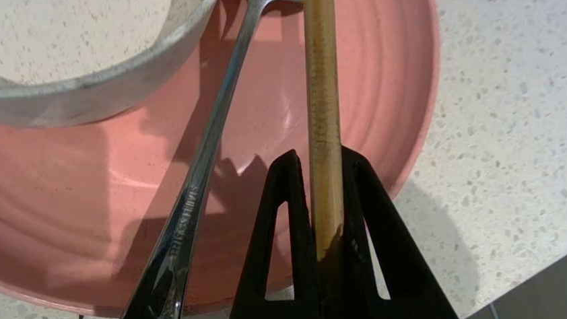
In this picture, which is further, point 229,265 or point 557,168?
point 557,168

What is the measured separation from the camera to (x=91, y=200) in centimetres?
14.7

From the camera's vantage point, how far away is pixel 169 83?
161mm

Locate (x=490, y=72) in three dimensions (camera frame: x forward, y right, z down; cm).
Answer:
(20.9, 9.8, -4.1)

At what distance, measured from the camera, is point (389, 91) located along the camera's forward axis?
0.179 metres

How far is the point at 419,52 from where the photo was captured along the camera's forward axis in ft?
0.578

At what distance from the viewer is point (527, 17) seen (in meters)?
0.222

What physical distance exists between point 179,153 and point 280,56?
58 millimetres

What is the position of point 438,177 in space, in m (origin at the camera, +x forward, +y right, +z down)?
(0.191, 0.067, 0.008)

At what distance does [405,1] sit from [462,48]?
4.5 cm

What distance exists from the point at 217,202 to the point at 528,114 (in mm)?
156

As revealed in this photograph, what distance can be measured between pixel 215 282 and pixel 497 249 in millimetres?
128

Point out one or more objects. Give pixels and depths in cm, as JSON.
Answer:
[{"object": "table", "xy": [561, 94], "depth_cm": 22.0}, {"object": "pink plate", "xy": [55, 222], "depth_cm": 14.0}]

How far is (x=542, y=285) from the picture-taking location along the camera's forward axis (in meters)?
0.584

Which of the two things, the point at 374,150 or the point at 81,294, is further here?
the point at 374,150

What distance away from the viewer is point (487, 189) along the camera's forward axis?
0.641 feet

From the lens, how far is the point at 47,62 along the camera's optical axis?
5.96 inches
